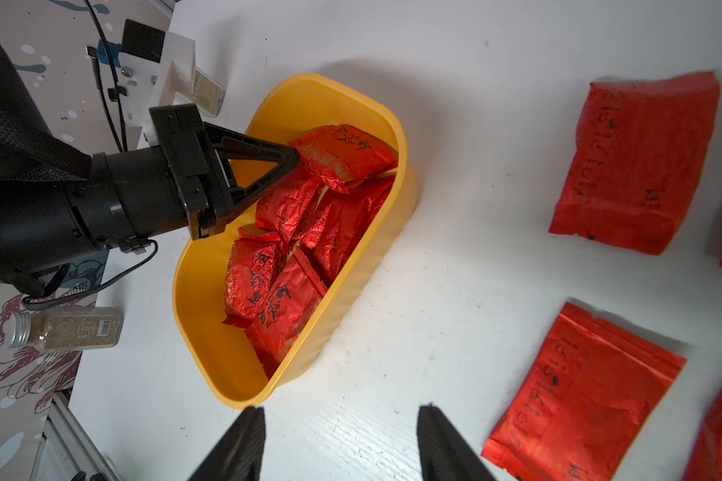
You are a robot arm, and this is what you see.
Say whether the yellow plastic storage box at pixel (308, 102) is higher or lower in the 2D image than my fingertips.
higher
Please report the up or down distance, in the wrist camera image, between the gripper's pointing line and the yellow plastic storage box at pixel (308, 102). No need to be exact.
up: 8 centimetres
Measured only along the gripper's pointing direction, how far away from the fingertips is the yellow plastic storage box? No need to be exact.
about 23 centimetres
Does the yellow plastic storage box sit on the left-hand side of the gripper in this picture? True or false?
true
